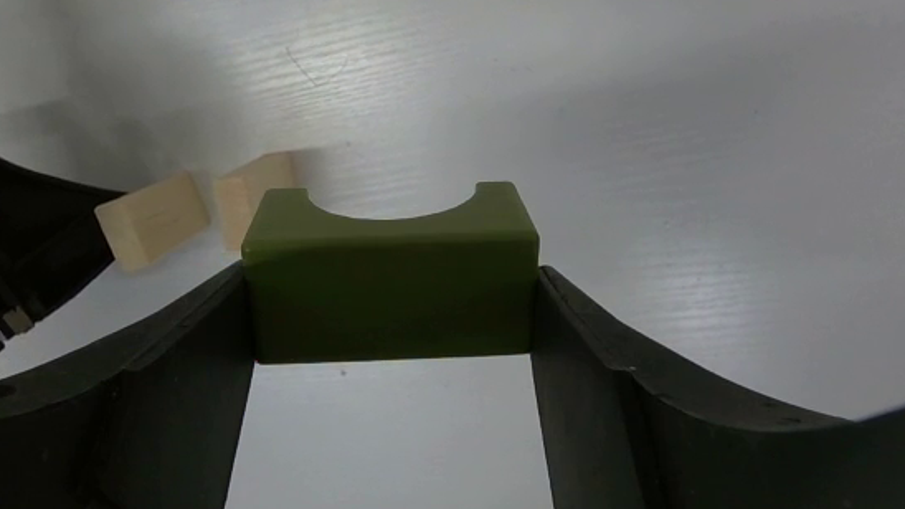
Input: Suppose the pale tan wooden block @ <152, 220> were placed in the green block @ <440, 283>'s spot. Would it appear smaller in the camera image than it does now?
Output: No.
Input: Turning the picture a quarter turn counterclockwise, is the green block @ <440, 283> then above or below the pale tan wooden block @ <152, 220>?
Output: Above.
Input: Counting pixel columns from the left edge, does the pale tan wooden block @ <152, 220> sit in a lower-numbered column than the green block @ <440, 283>?
Output: Yes.
Input: If a torch held at the camera lights two identical objects, which ends up lit more strongly, the pale tan wooden block @ <152, 220> or the green block @ <440, 283>?
Output: The green block.
